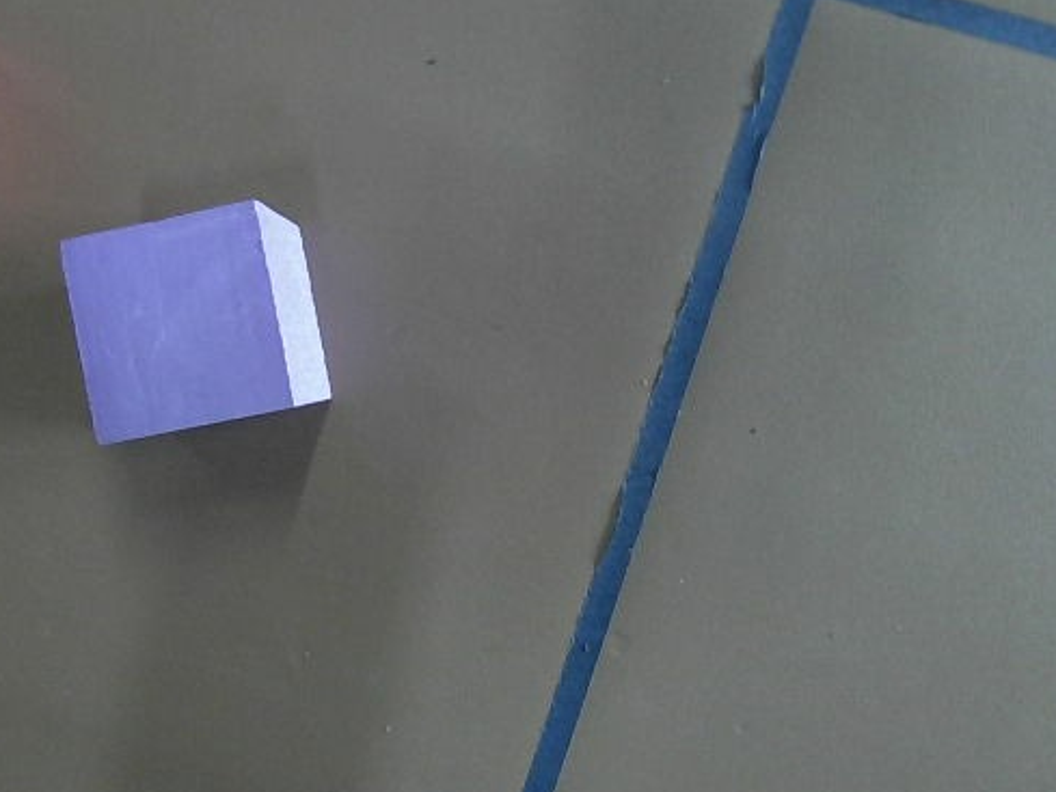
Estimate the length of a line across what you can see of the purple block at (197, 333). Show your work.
Real span: about 5.9 cm
Endpoints: (175, 219), (214, 421)
Span in the image = sqrt((214 - 175)^2 + (421 - 219)^2) = 206 px
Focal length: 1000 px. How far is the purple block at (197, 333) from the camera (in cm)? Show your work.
Distance = focal length * real span / span in the image = 1000 * 5.9 / 206 = 28.6 cm
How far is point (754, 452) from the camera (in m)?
0.33
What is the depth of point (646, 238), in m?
0.33
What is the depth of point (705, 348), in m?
0.33
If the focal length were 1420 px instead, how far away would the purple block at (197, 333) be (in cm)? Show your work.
Distance = focal length * real span / span in the image = 1420 * 5.9 / 206 = 40.7 cm
